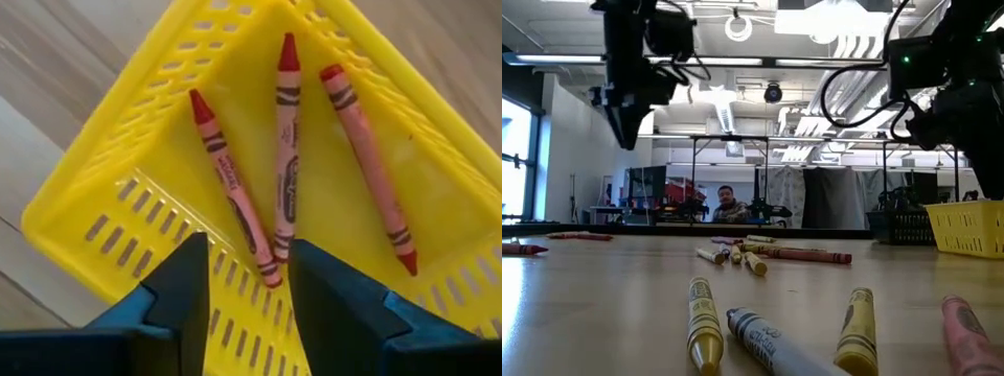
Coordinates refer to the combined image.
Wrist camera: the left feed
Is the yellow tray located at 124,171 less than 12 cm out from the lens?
No.
